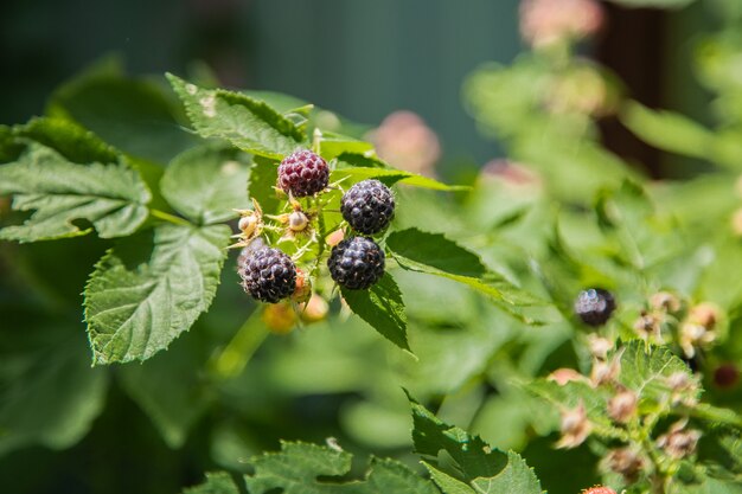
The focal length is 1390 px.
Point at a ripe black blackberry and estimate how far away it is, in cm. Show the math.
Position in the image: (267, 274)
Opposite edges: (240, 255), (293, 292)
Size in the image = sqrt((293 - 240)**2 + (292 - 255)**2) = 65 px
Actual size ~ 1.5 cm
Depth = focal length * actual size / size in the image = 1390 * 1.5 / 65 = 32.1 cm
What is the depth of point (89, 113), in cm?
41.4
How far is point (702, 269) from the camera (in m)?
0.403
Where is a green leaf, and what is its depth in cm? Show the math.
Position in the image: (458, 269)
Opposite edges: (390, 235), (539, 315)
Size in the image = sqrt((539 - 390)**2 + (315 - 235)**2) = 169 px
Actual size ~ 4.1 cm
Depth = focal length * actual size / size in the image = 1390 * 4.1 / 169 = 33.7 cm
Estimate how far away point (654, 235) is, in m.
0.392
